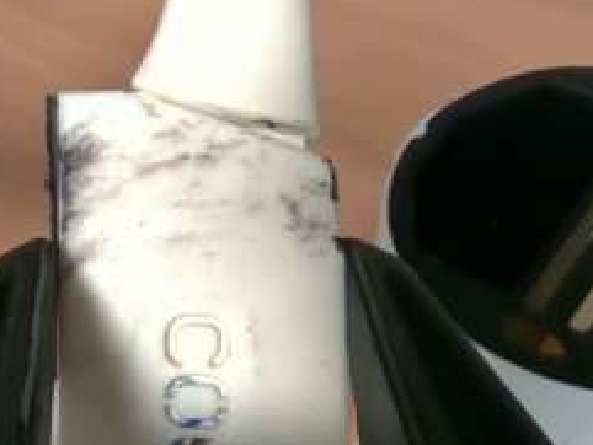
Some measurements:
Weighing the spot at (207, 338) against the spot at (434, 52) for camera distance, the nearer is the spot at (207, 338).
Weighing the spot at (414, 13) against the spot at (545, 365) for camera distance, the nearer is the spot at (545, 365).
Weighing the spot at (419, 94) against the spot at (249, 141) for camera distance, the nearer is the spot at (249, 141).
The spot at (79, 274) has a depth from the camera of 13.1 centimetres.
